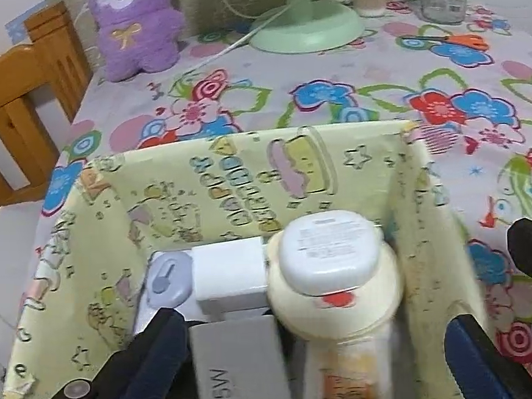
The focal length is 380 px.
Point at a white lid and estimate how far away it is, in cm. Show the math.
Location: (327, 252)
Edge pixels: (278, 263), (381, 241)
Span in the image = √((381 − 278)² + (263 − 241)²) = 105 px
Physical span ≈ 5.4 cm
Depth = focal length × physical span / span in the image = 380 × 5.4 / 105 = 19.5 cm
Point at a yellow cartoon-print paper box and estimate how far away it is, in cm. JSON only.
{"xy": [130, 205], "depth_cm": 21.8}
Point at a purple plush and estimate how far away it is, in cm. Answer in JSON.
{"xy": [130, 7], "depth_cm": 41.2}
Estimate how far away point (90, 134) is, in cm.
39.5
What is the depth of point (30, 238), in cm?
37.7
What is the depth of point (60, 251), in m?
0.159
